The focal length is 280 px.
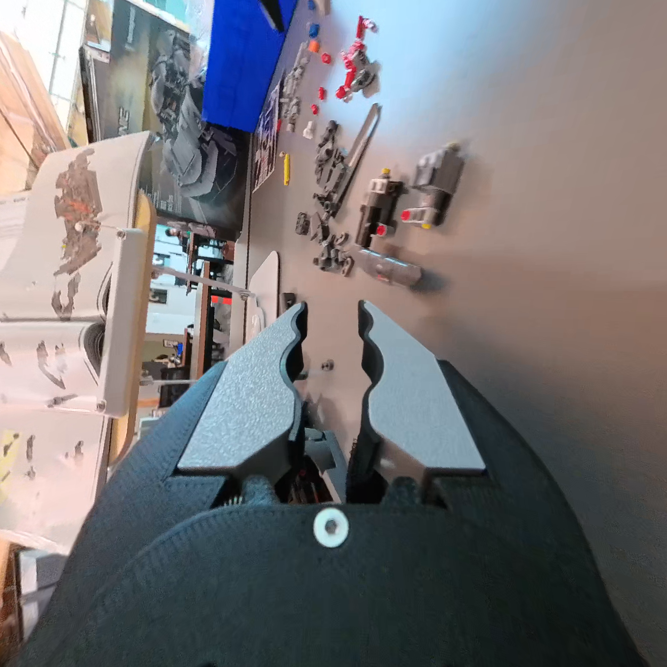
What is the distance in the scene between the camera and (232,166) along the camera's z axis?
634 mm

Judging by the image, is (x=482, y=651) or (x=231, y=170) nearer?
(x=482, y=651)

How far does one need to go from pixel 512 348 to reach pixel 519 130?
89 mm

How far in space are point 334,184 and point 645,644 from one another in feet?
0.915

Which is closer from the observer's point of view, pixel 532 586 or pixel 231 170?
pixel 532 586

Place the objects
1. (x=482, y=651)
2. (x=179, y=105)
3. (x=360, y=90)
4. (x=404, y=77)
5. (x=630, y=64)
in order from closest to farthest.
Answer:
(x=482, y=651) → (x=630, y=64) → (x=404, y=77) → (x=360, y=90) → (x=179, y=105)

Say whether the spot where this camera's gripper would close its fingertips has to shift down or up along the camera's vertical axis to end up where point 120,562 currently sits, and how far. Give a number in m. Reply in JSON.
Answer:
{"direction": "down", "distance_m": 0.055}

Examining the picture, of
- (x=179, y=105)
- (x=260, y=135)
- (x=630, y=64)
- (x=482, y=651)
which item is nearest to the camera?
(x=482, y=651)

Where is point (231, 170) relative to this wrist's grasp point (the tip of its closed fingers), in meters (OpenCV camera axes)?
(-0.232, -0.354, 0.481)

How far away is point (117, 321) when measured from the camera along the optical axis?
0.993ft

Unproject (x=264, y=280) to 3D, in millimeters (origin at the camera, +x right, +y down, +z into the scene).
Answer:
(-107, -82, 432)

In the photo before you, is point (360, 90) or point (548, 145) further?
point (360, 90)

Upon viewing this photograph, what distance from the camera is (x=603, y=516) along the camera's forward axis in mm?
83

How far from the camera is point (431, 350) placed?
0.144m

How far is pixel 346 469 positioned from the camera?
0.653ft

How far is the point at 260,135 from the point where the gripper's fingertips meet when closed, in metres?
0.552

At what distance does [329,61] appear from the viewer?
0.281m

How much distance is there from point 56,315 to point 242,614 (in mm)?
424

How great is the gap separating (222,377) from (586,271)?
12.2 centimetres

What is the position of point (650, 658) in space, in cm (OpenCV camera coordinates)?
(8.3, 8.5, 7.3)

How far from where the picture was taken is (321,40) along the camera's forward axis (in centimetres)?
30.7

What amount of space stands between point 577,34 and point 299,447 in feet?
0.548

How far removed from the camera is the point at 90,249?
1.102 ft

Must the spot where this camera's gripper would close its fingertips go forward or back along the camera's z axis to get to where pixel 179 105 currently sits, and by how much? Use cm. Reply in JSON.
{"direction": "forward", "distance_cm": 42.3}

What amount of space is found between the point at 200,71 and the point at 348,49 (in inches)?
16.98

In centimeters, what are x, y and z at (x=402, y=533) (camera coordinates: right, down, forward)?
(1.2, 3.5, 4.8)

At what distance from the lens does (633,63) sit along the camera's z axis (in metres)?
0.085
